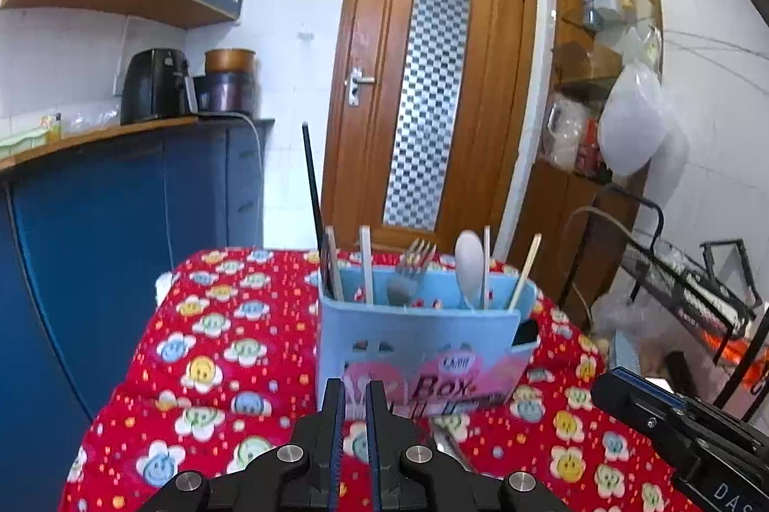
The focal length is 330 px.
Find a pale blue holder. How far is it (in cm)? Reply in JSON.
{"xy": [452, 358], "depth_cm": 23.5}
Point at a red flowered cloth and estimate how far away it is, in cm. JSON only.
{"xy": [218, 387], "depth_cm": 27.6}
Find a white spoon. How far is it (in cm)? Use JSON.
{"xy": [467, 247], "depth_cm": 26.1}
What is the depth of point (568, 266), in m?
0.87
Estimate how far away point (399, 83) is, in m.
1.18
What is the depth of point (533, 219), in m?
1.16
